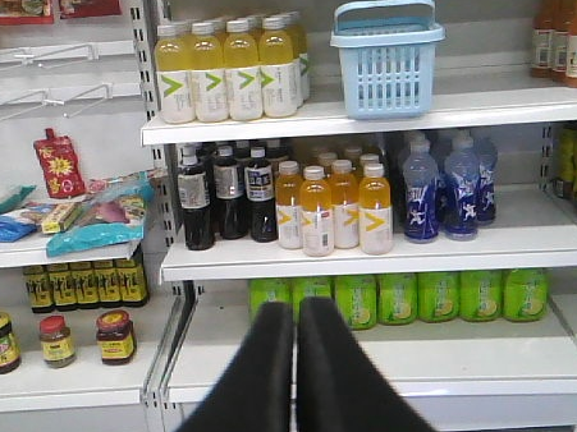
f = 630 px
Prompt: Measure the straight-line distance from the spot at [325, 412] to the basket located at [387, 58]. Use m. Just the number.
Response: 1.06

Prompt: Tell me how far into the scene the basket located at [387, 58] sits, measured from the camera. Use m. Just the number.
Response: 1.09

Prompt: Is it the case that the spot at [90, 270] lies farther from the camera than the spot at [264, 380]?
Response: yes

